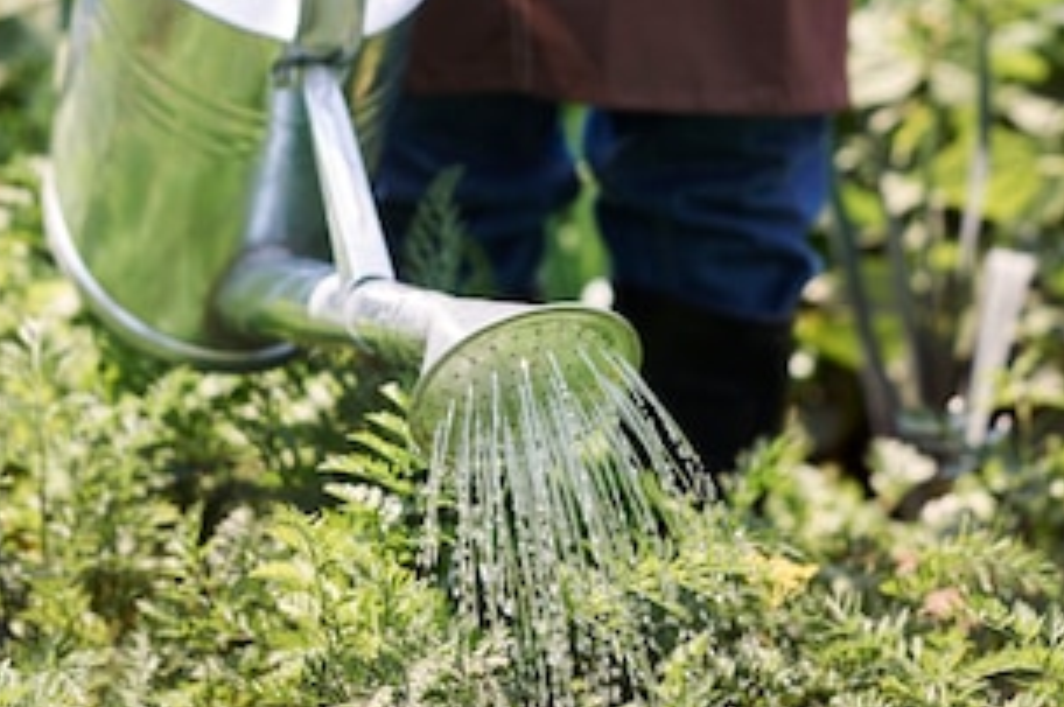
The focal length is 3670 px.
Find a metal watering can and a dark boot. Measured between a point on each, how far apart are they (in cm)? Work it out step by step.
Metal watering can: at (264, 57), depth ≈ 198.9 cm
Dark boot: at (712, 372), depth ≈ 242.0 cm
Gap across the image ≈ 34.6 cm
Depth gap = 242.0 - 198.9 = 43.1 cm
Distance = sqrt(gap across the image^2 + depth gap^2) = sqrt(34.6^2 + 43.1^2) = 55.3 cm
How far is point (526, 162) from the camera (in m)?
2.468
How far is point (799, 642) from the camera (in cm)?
189.1
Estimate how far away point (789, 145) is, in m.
2.431
